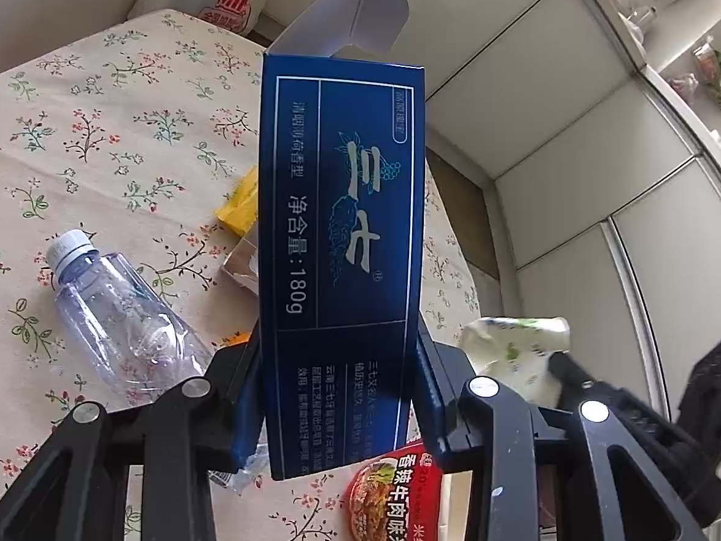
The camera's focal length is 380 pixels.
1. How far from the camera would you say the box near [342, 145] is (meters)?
About 0.086 m.
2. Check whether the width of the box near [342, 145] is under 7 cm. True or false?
True.
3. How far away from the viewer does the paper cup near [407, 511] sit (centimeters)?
Approximately 19.7 cm.
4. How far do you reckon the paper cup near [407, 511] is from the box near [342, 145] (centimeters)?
Best guess: 24.2 cm.
